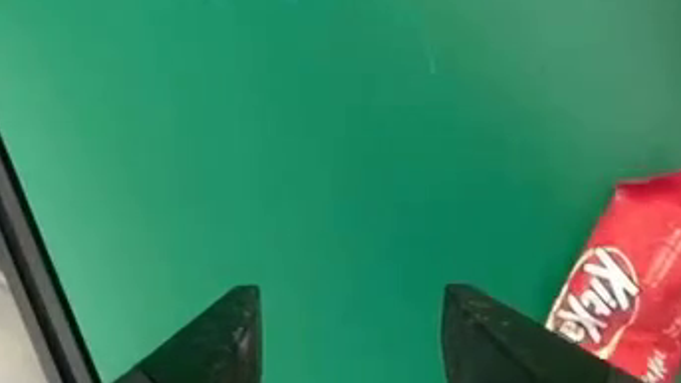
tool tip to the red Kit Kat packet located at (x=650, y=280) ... 4 in.
